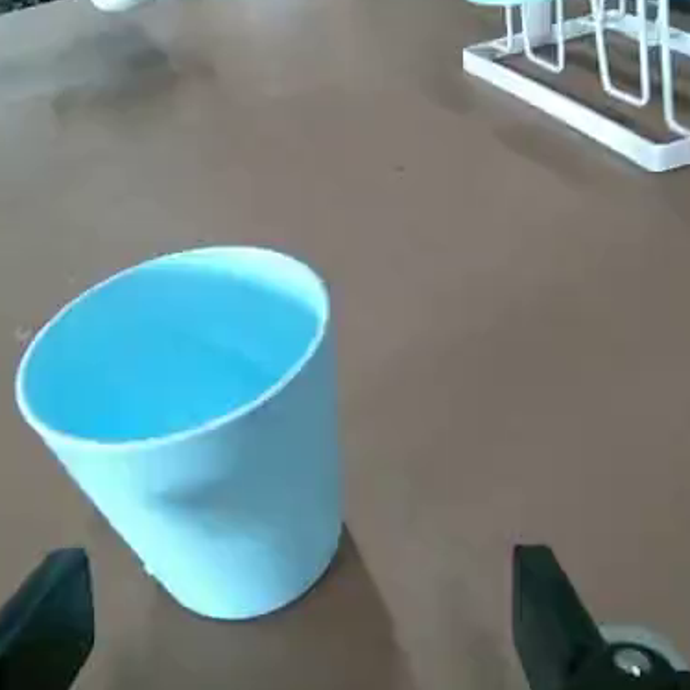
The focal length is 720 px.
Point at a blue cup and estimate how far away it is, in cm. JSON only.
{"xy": [179, 388], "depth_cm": 21.7}
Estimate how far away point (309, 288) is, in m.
0.184
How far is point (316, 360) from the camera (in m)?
0.164
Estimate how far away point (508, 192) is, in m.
0.378
